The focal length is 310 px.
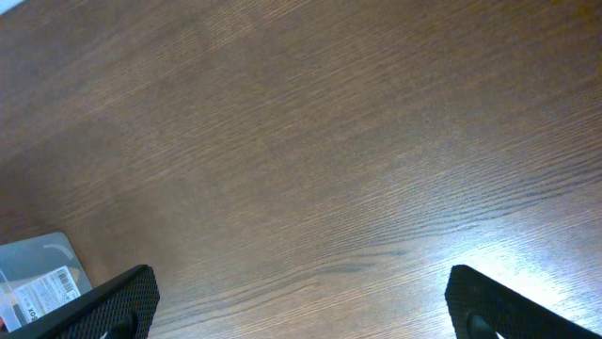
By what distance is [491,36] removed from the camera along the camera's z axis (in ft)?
0.950

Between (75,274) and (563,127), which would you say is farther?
(75,274)

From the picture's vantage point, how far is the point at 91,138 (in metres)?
0.349

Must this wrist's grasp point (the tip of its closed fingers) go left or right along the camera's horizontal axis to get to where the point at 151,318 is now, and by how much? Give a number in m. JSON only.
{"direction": "left", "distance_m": 0.045}

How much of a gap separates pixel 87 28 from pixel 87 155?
143 mm

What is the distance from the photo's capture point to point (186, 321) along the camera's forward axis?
0.354 meters

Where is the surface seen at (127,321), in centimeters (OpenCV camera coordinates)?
(-4.6, 4.1, 8.1)

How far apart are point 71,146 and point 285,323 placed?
1.052ft

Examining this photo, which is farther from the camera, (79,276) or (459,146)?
(79,276)

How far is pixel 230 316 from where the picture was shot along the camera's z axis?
34.7 cm

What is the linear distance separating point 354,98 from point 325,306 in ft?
0.737

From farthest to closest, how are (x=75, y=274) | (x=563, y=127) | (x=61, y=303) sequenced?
(x=75, y=274), (x=61, y=303), (x=563, y=127)

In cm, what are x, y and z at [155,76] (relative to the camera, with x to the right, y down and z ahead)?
(-15.7, -10.0, 33.4)

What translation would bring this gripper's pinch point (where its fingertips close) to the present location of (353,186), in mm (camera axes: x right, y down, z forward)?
(57, -15, 223)

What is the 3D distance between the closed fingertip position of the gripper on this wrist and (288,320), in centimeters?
28.0

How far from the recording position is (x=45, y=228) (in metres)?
0.366

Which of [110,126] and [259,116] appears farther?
[110,126]

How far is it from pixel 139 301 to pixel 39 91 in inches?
15.44

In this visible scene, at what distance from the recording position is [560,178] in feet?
0.962

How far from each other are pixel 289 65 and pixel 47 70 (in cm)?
28.2

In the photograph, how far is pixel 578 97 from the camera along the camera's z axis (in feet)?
0.936

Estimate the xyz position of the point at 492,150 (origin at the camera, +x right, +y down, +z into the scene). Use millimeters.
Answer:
(191, -18, 298)

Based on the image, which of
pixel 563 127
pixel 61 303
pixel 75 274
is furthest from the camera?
pixel 75 274

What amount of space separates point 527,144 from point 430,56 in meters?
0.128

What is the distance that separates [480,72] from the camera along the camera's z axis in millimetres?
294

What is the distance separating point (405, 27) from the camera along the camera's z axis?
298 millimetres

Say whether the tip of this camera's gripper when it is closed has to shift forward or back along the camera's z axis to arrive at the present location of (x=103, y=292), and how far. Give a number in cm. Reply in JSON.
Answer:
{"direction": "back", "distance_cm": 2.2}
